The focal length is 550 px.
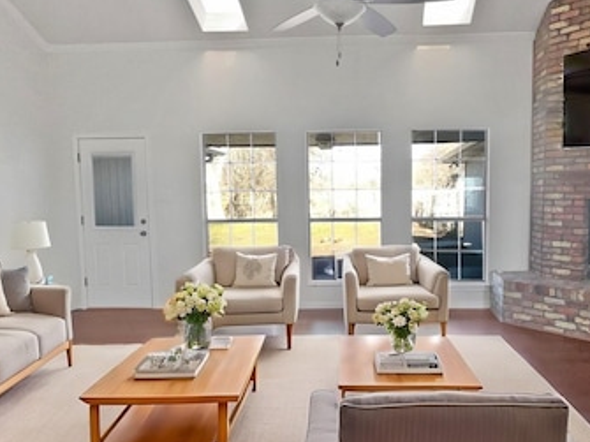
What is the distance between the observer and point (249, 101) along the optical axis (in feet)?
21.4

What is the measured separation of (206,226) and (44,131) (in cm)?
210

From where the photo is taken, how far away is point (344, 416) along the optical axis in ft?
4.78

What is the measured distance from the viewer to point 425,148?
20.7 ft

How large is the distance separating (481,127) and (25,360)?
195 inches

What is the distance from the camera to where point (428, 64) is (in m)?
6.20

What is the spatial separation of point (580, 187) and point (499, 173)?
1.07 m

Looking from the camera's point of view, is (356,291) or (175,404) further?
(356,291)

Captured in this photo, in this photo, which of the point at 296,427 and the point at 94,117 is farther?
the point at 94,117

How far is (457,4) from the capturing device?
5828 mm

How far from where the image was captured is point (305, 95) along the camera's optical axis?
6.43 metres

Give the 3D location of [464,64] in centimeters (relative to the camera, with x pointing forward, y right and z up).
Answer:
(613, 195, 179)

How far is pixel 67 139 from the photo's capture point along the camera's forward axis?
680 cm

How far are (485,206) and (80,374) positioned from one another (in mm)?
4465

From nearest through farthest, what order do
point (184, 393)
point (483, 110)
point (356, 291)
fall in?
point (184, 393) < point (356, 291) < point (483, 110)

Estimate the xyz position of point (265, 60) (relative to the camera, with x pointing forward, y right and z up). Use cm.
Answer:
(646, -31, 184)

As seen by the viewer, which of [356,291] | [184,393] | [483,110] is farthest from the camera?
[483,110]

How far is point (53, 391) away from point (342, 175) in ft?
12.2

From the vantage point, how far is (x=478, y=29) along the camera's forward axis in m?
5.96

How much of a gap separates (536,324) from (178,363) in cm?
373

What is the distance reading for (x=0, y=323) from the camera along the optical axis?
166 inches

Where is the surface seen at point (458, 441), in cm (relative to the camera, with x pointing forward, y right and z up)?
(140, 44, -59)
